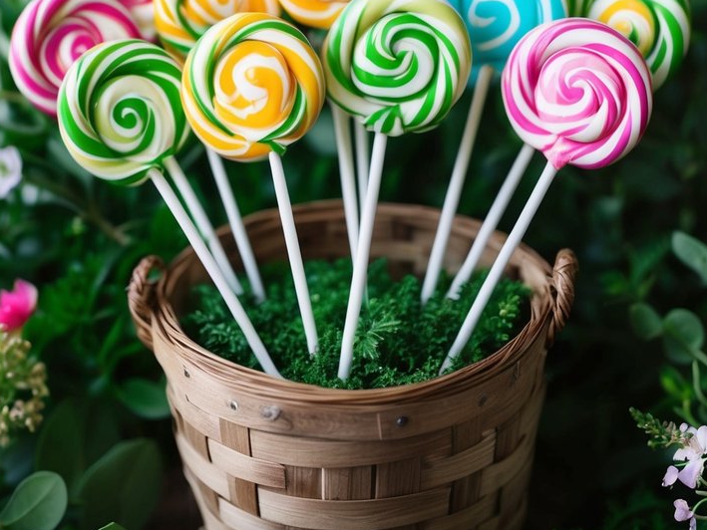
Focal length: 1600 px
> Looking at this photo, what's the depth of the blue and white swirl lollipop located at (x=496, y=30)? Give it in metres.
I'd say 0.588m.
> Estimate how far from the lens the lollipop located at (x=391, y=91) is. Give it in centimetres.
It's 55.6cm away.
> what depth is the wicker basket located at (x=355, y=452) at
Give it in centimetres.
Depth: 53.9cm.
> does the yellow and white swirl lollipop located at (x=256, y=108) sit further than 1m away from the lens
no
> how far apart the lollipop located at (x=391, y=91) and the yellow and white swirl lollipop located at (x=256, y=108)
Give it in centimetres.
Roughly 4.8cm.
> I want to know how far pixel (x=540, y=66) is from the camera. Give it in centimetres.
The camera is 55.7cm from pixel (x=540, y=66).
